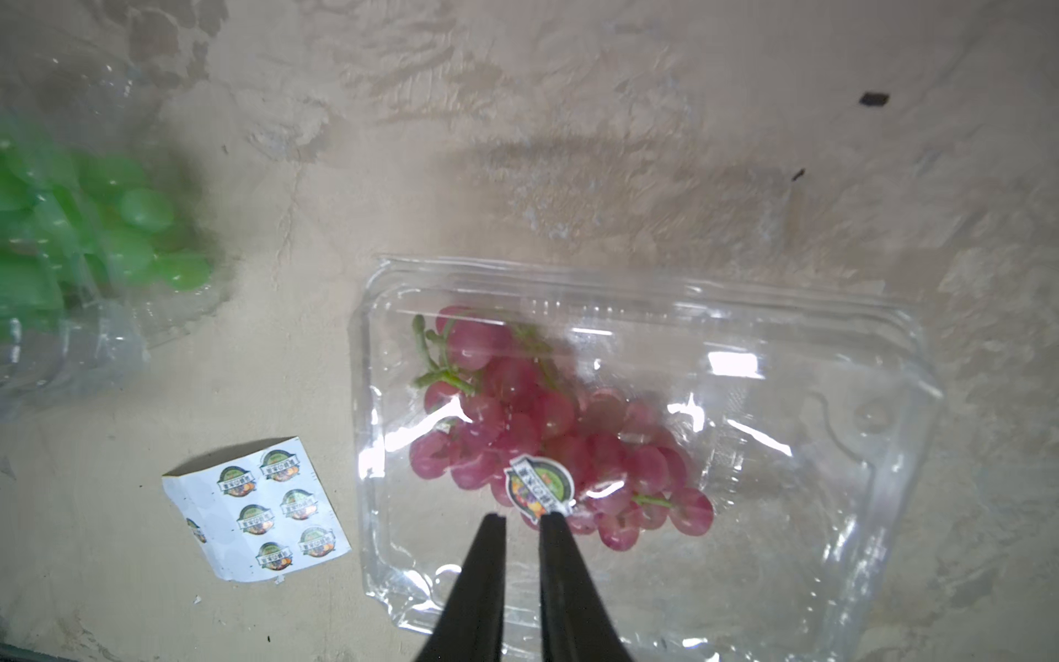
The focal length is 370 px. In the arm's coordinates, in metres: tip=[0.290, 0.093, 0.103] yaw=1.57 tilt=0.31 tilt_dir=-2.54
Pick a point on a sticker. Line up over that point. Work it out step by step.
Sticker: pixel (539, 487)
Spot straight below the gripper: (553, 418)
Gap right in the picture ≈ -0.005 m
Gap up in the picture ≈ -0.024 m
Picture right, in the arm's axes = (cos(yaw), sin(yaw)) = (cos(1.57), sin(1.57)) = (0.001, 1.000)
Picture up, in the arm's axes = (-sin(yaw), cos(yaw)) = (-1.000, 0.001)
Move = gap right × picture right + gap up × picture up = -0.005 × (0.001, 1.000) + (-0.024) × (-1.000, 0.001) = (0.024, -0.005) m
Target = tip + move = (0.290, 0.093) + (0.024, -0.005) = (0.314, 0.088) m
Length of the move = √(0.024² + (-0.005)²) = 0.025 m
Lined up before moving (within 0.02 m)? 0.025 ≥ 0.02, so no
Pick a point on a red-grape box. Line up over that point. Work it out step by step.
Red-grape box: pixel (745, 429)
Spot straight below the gripper: (553, 418)
Gap right in the picture ≈ 0.086 m
Gap up in the picture ≈ -0.009 m
Picture right, in the arm's axes = (cos(yaw), sin(yaw)) = (cos(1.57), sin(1.57)) = (0.001, 1.000)
Picture up, in the arm's axes = (-sin(yaw), cos(yaw)) = (-1.000, 0.001)
Move = gap right × picture right + gap up × picture up = 0.086 × (0.001, 1.000) + (-0.009) × (-1.000, 0.001) = (0.009, 0.086) m
Target = tip + move = (0.290, 0.093) + (0.009, 0.086) = (0.299, 0.179) m
Length of the move = √(0.009² + 0.086²) = 0.086 m
Lined up before moving (within 0.02 m)? 0.086 ≥ 0.02, so no
